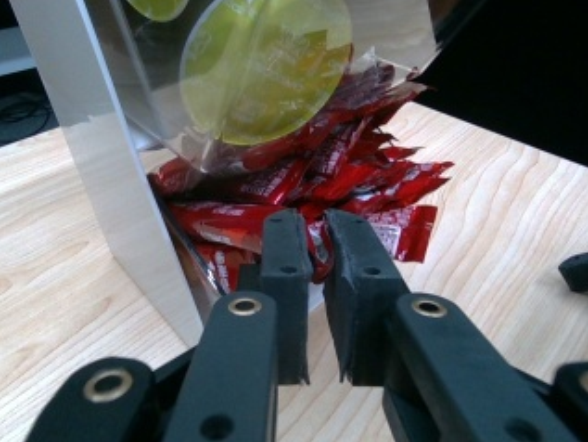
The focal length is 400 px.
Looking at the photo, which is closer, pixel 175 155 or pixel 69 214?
pixel 175 155

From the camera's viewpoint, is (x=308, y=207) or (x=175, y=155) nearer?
(x=175, y=155)

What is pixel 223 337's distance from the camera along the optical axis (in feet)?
0.210

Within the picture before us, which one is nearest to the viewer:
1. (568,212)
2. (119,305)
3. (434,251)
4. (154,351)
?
(154,351)

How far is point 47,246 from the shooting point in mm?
275

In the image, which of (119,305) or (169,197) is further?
(119,305)

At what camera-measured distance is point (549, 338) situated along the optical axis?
0.780 feet

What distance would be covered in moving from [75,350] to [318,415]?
13.8 centimetres

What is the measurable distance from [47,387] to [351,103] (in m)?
0.205

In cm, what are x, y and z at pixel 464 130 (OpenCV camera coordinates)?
(16.9, -8.9, 40.8)

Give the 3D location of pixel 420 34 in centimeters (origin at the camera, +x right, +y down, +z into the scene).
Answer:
(4.6, -6.8, 14.8)

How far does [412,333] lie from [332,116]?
102 mm

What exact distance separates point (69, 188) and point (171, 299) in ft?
0.614

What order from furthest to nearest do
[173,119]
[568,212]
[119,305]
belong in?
[568,212] → [119,305] → [173,119]

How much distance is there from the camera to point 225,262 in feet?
0.486

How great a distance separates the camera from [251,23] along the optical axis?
0.096m

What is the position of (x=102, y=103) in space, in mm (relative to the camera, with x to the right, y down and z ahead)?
(-67, -41, 138)

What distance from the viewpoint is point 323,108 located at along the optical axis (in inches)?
5.71

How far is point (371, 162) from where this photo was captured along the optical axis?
188 mm

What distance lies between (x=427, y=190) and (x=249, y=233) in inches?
3.41

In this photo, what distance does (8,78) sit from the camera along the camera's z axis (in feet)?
6.205

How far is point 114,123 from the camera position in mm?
140

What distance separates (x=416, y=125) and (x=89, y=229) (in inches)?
12.49
